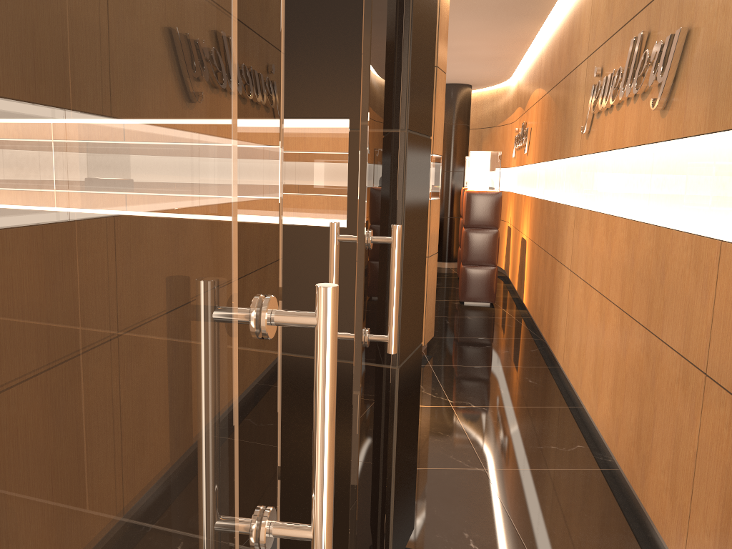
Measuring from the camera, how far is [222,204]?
0.53 m

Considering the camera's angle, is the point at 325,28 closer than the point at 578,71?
Yes

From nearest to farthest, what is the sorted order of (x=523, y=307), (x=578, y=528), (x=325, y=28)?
(x=325, y=28) < (x=578, y=528) < (x=523, y=307)

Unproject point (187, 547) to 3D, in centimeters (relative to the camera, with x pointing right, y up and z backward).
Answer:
(-14, -21, -49)

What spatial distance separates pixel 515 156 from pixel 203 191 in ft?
32.9

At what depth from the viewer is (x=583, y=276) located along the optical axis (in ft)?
15.3

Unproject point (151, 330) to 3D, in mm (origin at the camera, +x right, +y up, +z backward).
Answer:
(-139, -36, -411)

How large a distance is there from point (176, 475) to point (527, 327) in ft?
23.0

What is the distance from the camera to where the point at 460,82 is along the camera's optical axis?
11142 millimetres

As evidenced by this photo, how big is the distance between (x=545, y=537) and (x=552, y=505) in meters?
0.32

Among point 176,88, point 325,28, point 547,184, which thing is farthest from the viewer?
point 547,184

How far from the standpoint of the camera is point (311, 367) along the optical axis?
8.24ft

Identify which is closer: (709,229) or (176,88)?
(176,88)

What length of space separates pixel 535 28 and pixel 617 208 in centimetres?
395

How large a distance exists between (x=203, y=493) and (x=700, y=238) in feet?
8.27

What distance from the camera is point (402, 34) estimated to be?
2.16 metres

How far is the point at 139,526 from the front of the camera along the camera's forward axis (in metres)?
0.41

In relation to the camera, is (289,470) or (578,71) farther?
(578,71)

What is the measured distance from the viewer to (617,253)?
376 centimetres

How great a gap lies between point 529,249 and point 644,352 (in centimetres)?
473

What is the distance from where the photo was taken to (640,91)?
3.36 m

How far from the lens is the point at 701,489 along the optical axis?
2.41 m

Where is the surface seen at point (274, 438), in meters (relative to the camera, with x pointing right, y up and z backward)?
(-0.11, -0.19, -0.74)
